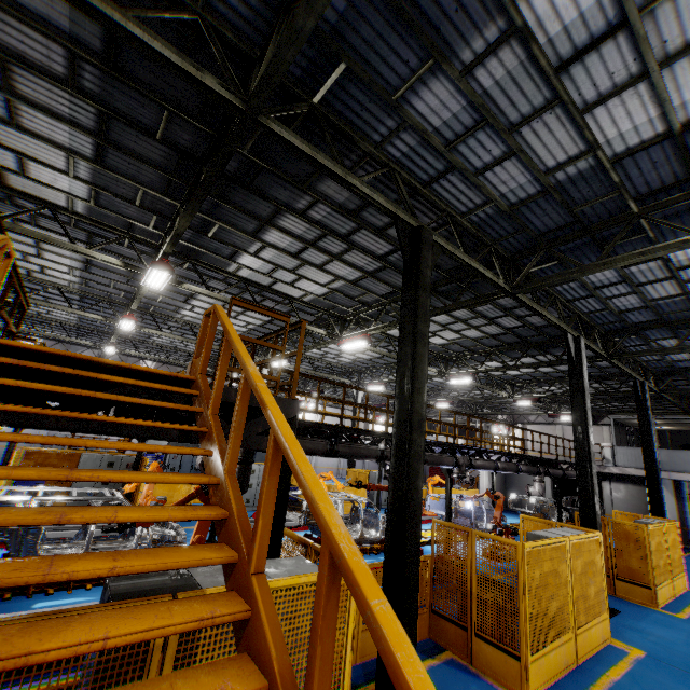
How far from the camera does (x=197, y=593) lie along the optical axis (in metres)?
2.94

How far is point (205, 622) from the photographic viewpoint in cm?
186

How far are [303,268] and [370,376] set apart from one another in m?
15.8

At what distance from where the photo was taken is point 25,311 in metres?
6.64

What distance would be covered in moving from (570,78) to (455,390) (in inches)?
1035

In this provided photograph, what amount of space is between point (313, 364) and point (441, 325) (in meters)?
12.5

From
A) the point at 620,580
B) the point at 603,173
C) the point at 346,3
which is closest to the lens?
the point at 346,3

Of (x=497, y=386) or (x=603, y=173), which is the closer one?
(x=603, y=173)

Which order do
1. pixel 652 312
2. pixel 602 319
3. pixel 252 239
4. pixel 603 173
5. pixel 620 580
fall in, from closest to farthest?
pixel 603 173
pixel 252 239
pixel 620 580
pixel 652 312
pixel 602 319

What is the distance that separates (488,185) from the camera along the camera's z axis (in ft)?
24.1

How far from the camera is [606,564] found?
11320 mm

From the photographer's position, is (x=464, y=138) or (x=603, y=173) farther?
(x=603, y=173)

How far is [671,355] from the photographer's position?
51.9 feet

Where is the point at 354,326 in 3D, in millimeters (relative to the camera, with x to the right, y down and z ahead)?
(437, -900, 16453)

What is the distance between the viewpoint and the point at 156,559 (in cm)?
207

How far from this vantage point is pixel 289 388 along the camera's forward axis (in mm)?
9953

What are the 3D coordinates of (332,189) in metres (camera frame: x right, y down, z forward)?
(-0.28, -3.58, 7.93)

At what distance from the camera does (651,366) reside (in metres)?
17.6

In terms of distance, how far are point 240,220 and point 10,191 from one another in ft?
19.6

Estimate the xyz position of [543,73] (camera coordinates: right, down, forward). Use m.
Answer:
(2.96, -4.04, 5.14)

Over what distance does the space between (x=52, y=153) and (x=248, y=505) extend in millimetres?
15727

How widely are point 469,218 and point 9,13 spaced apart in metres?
8.80
